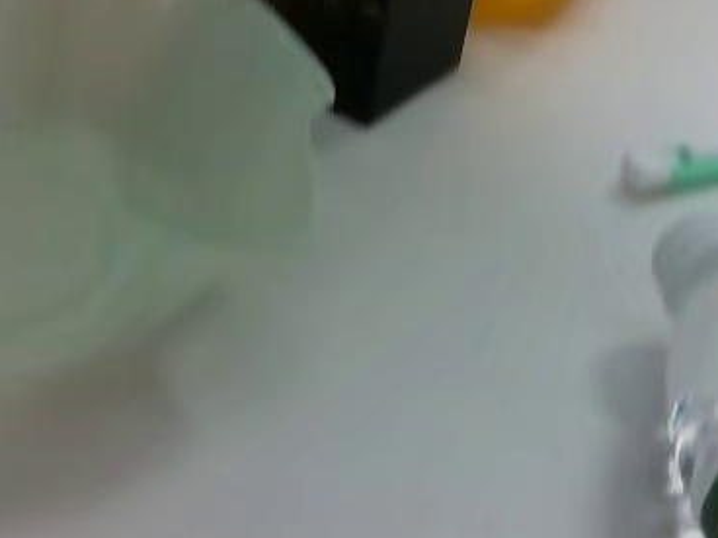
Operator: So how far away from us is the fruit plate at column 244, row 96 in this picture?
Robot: Around 369 millimetres.
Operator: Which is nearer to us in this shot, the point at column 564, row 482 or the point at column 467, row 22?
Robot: The point at column 564, row 482.
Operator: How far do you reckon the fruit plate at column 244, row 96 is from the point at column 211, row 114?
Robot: Around 15 millimetres.
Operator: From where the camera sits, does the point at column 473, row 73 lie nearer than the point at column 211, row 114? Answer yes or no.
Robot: No.
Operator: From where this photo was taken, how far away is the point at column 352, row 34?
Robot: Around 425 millimetres.
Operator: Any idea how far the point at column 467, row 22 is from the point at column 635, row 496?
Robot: Around 225 millimetres.
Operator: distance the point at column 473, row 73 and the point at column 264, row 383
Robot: Around 209 millimetres.
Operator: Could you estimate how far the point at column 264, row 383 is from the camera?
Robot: Around 330 millimetres.
